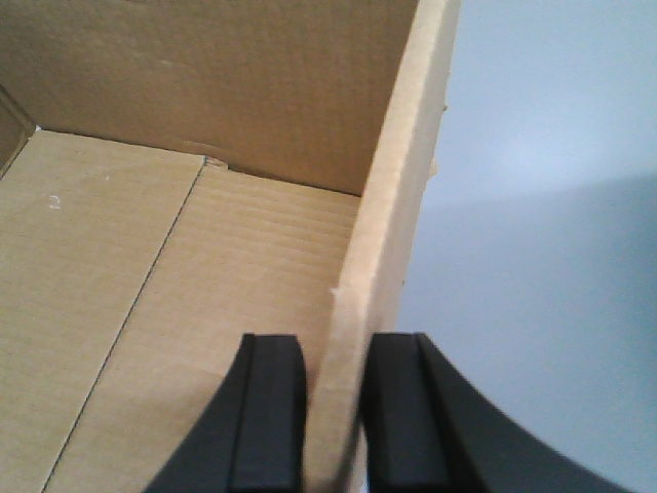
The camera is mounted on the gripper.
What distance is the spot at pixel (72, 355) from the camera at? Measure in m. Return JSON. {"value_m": 0.295}
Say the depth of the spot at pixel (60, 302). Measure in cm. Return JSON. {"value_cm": 31.2}
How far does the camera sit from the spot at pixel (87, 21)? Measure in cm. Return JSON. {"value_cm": 26.4}
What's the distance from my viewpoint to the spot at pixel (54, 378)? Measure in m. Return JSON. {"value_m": 0.291}
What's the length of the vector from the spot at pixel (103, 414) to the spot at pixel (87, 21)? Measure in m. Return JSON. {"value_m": 0.208}
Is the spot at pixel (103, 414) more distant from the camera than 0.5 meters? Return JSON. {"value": false}
